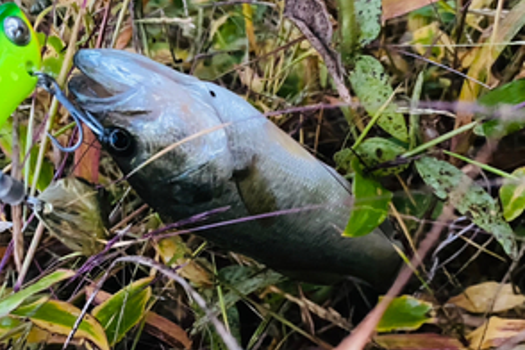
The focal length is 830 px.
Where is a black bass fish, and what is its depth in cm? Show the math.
Position in the image: (225, 170)
Endpoints: (75, 66), (390, 281)
Size in pixels = √((390 - 75)² + (281 - 66)²) = 381 px
Actual size ≈ 14.2 cm
Depth = focal length · actual size / size in pixels = 830 · 14.2 / 381 = 30.9 cm
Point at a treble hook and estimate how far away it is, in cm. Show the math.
Position in the image: (72, 111)
Endpoints: (43, 74), (83, 141)
Size in pixels = √((83 - 43)² + (141 - 74)²) = 78 px
Actual size ≈ 2.9 cm
Depth = focal length · actual size / size in pixels = 830 · 2.9 / 78 = 30.9 cm
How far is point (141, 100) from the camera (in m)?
0.300
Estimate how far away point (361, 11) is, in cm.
29.5
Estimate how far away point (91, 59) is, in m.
0.301
